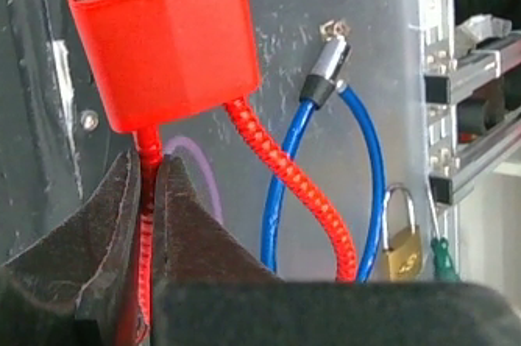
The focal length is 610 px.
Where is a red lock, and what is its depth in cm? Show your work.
Location: (163, 16)
Edge pixels: (89, 58), (248, 8)
Size in pixels = sqrt((248 - 89)^2 + (58 - 8)^2) = 167 px
Actual size ≈ 3.2 cm
Distance = focal length * actual size / size in pixels = 610 * 3.2 / 167 = 11.7 cm
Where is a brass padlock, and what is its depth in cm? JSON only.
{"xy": [401, 250], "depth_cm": 62.2}
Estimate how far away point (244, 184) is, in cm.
45.5
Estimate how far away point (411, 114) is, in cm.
64.0
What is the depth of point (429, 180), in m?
0.675
